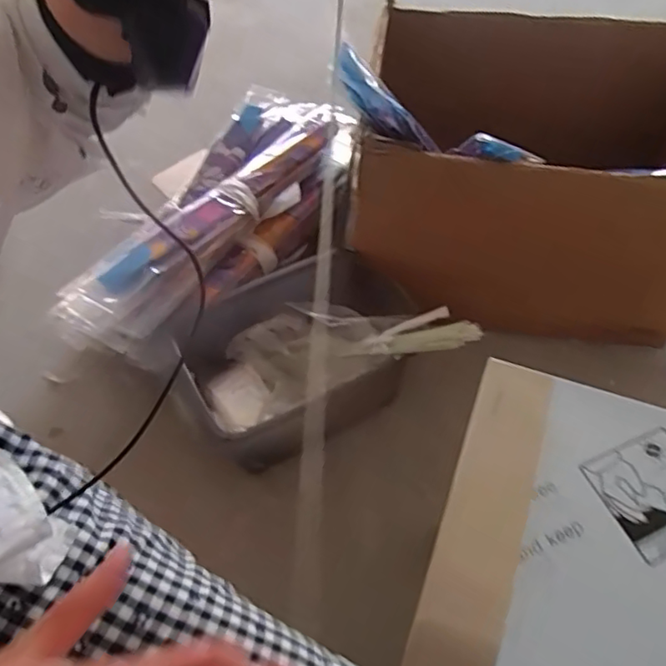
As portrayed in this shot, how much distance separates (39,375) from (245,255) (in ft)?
1.482

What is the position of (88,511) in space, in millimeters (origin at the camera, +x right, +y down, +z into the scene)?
(-182, 133, 437)

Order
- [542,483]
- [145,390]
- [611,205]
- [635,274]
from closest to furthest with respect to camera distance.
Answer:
[542,483]
[611,205]
[635,274]
[145,390]

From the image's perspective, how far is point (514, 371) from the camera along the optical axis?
563 millimetres

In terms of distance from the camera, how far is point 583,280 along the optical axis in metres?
1.016

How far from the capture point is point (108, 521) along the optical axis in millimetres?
455

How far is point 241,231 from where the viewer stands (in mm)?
1088

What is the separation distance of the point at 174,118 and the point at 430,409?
137.4cm

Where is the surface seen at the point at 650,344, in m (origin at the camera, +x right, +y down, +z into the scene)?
(0.597, 0.021, 1.104)

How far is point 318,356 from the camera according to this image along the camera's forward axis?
1.057 m

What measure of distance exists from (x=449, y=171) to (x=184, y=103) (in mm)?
1304

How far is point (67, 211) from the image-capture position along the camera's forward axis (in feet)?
4.351

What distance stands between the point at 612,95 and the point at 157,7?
994 millimetres

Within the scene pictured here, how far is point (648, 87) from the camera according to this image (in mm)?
1020

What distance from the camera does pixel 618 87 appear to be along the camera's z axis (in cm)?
103.3

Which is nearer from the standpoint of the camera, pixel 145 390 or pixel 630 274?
pixel 630 274

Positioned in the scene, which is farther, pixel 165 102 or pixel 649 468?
pixel 165 102

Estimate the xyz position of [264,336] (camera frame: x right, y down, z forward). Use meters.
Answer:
(-0.125, 0.007, 1.067)

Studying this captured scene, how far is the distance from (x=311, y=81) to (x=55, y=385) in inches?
51.76

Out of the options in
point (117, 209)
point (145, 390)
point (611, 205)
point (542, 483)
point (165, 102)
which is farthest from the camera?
point (165, 102)

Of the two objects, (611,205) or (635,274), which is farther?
(635,274)

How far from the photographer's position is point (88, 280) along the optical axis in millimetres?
962

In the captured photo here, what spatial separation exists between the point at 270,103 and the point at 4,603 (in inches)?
44.73
